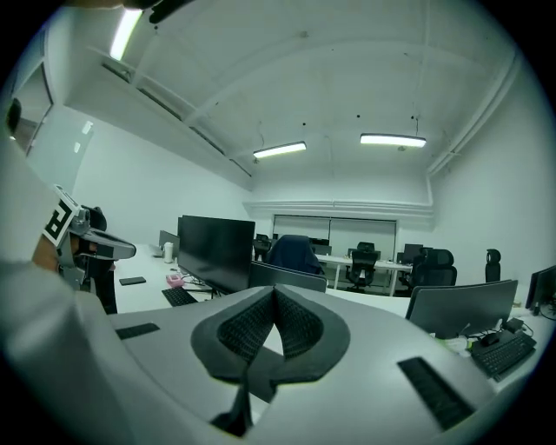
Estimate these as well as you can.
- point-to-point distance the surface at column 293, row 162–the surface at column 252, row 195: 178 centimetres
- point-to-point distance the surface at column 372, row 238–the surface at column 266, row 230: 313 centimetres
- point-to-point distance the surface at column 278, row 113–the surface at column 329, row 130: 110 centimetres
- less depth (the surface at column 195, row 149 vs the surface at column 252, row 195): the surface at column 195, row 149
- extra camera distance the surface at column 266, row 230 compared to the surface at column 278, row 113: 206 centimetres
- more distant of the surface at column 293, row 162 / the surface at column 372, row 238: the surface at column 293, row 162
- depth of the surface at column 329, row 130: 229 centimetres
